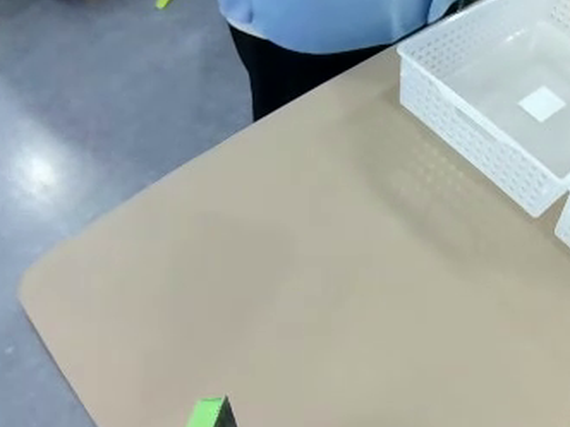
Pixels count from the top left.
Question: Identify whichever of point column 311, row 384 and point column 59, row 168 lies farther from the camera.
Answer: point column 59, row 168

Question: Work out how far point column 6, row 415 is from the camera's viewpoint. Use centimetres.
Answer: 135 centimeters

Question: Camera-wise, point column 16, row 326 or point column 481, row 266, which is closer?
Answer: point column 481, row 266

